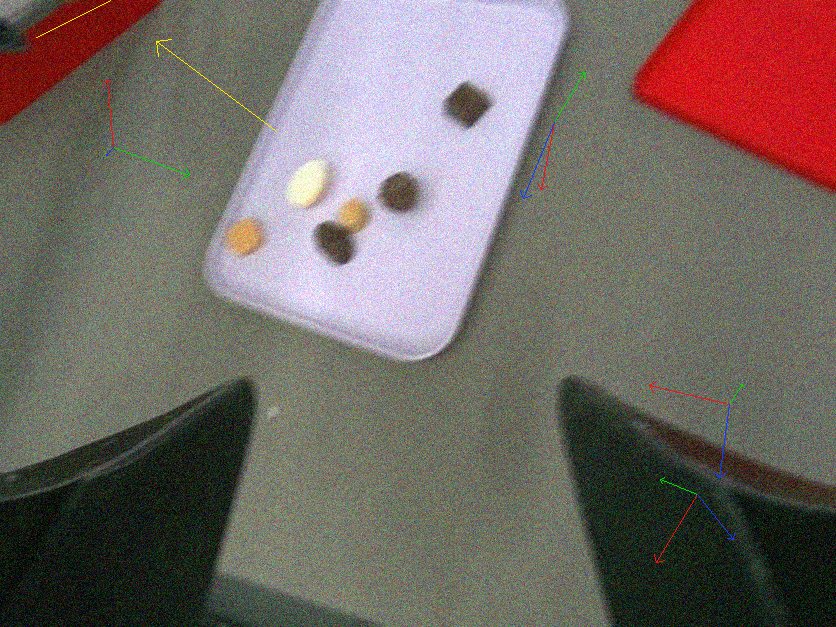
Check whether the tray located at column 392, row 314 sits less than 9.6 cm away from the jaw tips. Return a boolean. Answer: false
